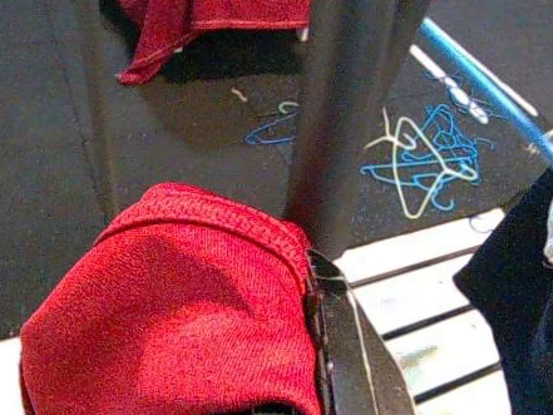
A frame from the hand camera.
Depth of pixel x=156, y=302 from the viewer? No need to be exact. -> roughly 8 cm
I'm checking: the dark upright post at pixel x=356, y=53 further than 20 cm from the camera? (yes/no) -> no
Guess how far pixel x=95, y=405 is from the lens. No need to be exact. -> roughly 8 cm
Are the camera and pixel x=356, y=156 separated by more than 22 cm? (yes/no) -> no
